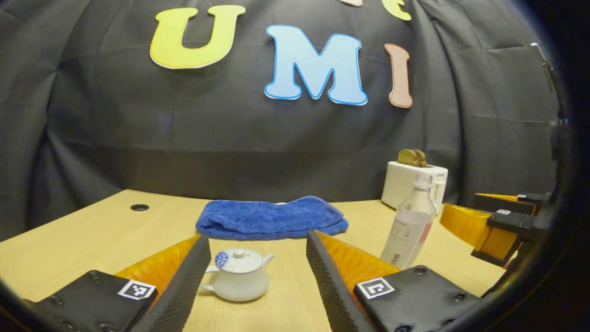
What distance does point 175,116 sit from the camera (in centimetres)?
59.0

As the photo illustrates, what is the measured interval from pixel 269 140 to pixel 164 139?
36.0 cm

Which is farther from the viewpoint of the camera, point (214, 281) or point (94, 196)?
point (94, 196)

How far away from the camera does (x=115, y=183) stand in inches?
22.49

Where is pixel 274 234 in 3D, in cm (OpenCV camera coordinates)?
(-4.2, 18.3, 46.4)

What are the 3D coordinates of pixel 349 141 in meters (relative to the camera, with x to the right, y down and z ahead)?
(0.206, -0.100, 0.757)

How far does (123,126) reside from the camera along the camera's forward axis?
0.529 meters

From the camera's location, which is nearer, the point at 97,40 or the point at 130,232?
the point at 130,232

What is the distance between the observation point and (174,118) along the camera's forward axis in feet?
1.936

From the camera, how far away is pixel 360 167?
0.787 meters

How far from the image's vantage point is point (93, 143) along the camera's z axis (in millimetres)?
497

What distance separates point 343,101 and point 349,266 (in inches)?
28.24

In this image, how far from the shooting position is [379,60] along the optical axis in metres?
0.739

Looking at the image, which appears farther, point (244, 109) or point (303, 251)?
point (244, 109)

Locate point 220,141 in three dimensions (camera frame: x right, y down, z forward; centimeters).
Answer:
(-24.3, -8.8, 64.5)

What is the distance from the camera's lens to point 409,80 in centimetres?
78.6

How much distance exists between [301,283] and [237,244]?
18.3 cm

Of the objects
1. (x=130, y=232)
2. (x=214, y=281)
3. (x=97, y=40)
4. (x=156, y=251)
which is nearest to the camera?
(x=214, y=281)

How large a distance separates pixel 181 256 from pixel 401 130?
90.8 centimetres

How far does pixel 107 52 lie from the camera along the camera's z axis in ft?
1.440

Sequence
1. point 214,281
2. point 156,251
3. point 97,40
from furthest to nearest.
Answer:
point 97,40, point 156,251, point 214,281

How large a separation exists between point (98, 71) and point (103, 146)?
0.338 meters

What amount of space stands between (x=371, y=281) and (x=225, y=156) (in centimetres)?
64.6
